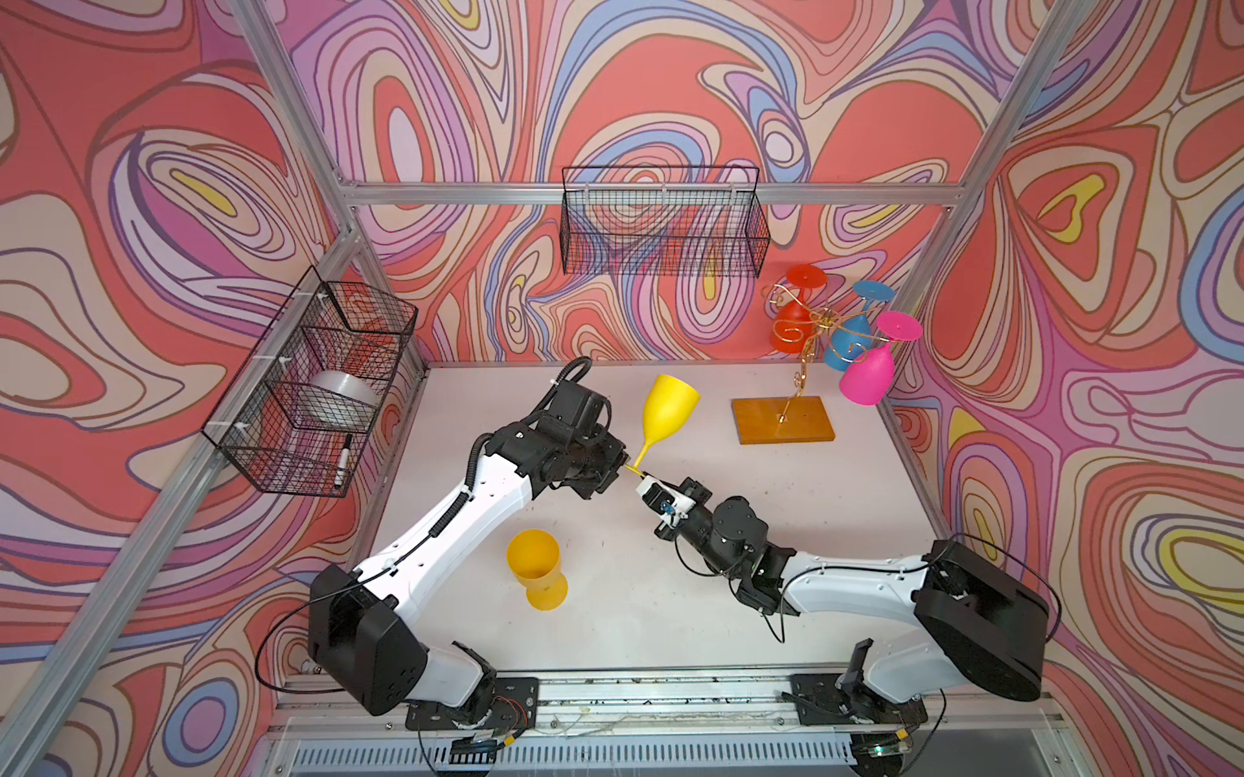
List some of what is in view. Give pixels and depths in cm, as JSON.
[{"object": "aluminium frame rail base", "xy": [702, 722], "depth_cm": 73.9}, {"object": "magenta wine glass", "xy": [858, 384], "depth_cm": 93.5}, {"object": "orange wooden rack base", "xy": [786, 419], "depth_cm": 110.6}]
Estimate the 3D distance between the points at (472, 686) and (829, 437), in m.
0.862
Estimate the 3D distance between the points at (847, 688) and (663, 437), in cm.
44.7
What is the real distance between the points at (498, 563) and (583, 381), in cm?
31.0
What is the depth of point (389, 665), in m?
0.414
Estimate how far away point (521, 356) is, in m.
1.264
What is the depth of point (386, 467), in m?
1.087
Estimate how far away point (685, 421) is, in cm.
80.3
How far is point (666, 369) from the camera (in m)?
1.275
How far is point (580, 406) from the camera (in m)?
0.598
